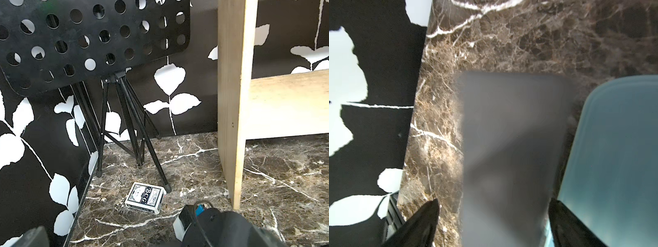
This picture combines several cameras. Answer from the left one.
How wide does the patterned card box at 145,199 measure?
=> 93 mm.
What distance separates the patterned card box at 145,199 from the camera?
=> 529 mm.
